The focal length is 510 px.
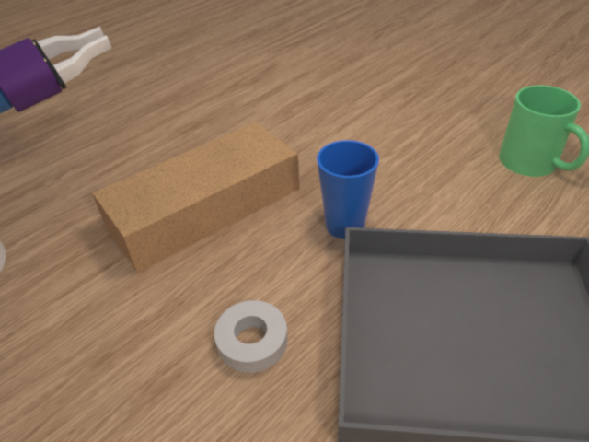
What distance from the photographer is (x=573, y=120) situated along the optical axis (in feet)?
2.026

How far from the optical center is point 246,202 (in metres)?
0.616

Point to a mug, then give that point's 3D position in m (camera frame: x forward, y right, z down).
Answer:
[540, 133], at (0.622, 0.299, -0.107)

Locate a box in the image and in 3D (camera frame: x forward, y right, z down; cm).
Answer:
[197,193], at (57.7, -10.9, -3.1)

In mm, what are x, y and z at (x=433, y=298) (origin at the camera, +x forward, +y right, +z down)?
(527, 143, 80)

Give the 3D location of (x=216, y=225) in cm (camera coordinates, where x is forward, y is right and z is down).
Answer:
(60.7, -9.2, 0.5)

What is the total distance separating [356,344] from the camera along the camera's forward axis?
0.491 m

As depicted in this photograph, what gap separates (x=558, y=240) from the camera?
0.535 metres

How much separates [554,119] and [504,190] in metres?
0.101

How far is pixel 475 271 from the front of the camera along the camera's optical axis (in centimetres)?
55.1

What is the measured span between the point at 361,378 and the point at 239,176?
26.6 cm

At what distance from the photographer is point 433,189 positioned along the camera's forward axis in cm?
65.6

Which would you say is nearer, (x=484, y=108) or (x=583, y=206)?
(x=583, y=206)

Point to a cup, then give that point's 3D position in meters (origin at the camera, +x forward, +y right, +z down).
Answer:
(346, 191), at (0.536, 0.054, -0.031)

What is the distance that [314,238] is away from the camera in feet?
1.968

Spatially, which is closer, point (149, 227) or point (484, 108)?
point (149, 227)

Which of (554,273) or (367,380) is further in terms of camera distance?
(554,273)

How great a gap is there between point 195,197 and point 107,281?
13.4 centimetres

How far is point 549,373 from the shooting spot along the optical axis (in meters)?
0.462

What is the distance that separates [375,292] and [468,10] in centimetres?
77.9
